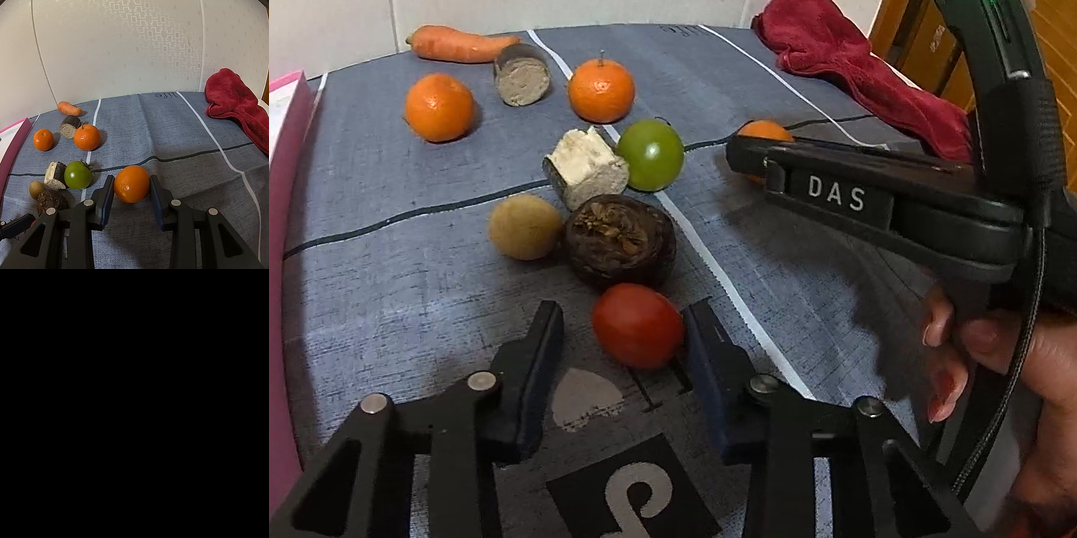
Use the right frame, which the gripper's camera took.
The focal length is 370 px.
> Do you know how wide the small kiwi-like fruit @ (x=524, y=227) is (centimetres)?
3.0 cm.
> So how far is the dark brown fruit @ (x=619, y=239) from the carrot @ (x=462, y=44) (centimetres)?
21.8 cm.
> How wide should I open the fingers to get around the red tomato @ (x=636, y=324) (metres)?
0.031 m.
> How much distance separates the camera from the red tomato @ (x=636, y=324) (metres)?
0.109 m.
